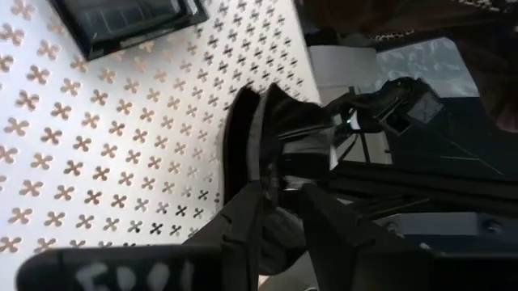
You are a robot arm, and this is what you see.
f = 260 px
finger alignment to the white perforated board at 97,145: 9 cm to the left / 2 cm up
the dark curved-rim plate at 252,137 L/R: left
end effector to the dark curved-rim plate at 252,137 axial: 3 cm
